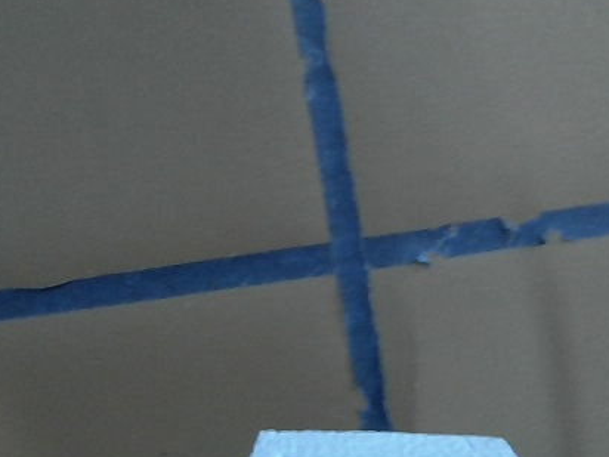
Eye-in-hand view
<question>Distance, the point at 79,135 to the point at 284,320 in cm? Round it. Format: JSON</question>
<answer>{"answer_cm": 8}</answer>
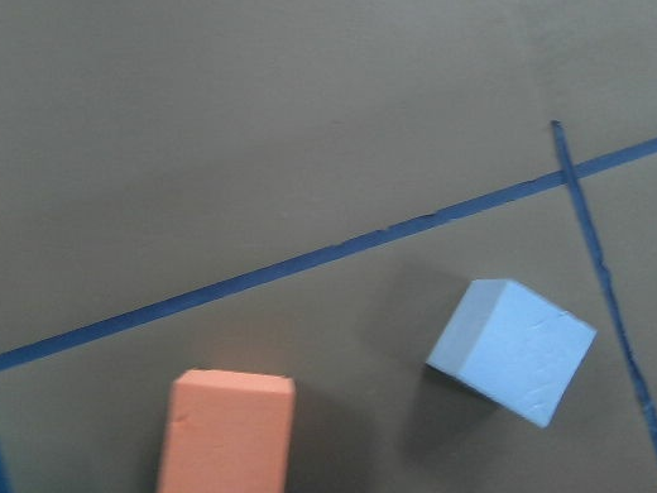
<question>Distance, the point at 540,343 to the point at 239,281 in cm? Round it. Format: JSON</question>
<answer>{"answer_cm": 17}</answer>
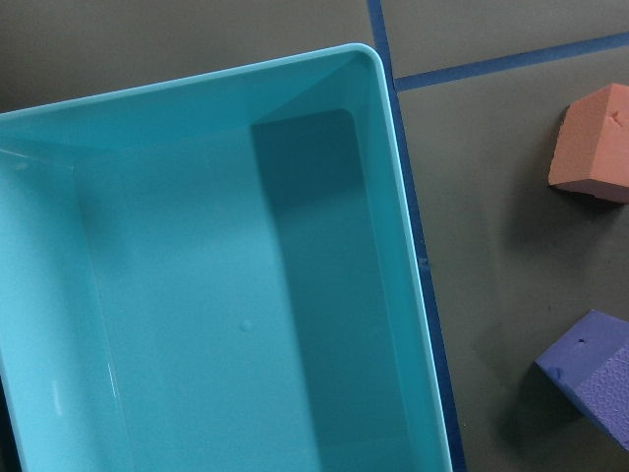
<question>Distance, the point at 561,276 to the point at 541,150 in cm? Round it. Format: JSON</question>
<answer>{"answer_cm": 10}</answer>
